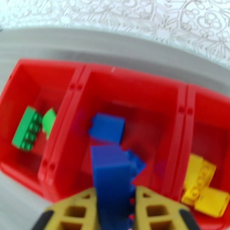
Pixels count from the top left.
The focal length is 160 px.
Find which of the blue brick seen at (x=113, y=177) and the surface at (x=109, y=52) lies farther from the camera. The surface at (x=109, y=52)
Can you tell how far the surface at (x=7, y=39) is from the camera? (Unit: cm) 35.5 centimeters
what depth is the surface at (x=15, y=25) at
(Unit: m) 0.386 meters
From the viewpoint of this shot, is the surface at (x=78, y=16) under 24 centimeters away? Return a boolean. False
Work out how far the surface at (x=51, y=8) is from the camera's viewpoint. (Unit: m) 0.298 meters
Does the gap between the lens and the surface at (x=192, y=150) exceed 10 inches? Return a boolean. False
